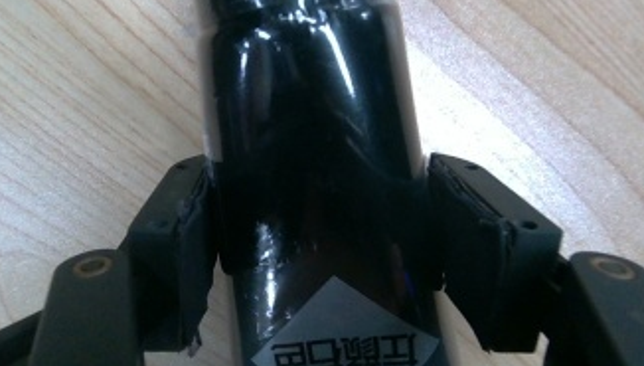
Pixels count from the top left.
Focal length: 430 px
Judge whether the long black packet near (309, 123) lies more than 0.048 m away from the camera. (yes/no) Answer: yes
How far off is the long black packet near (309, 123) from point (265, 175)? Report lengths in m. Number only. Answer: 0.012
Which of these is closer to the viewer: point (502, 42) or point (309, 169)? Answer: point (309, 169)
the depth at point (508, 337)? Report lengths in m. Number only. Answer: 0.078
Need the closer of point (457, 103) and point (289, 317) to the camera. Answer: point (289, 317)
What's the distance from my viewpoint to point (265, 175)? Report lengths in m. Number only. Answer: 0.074
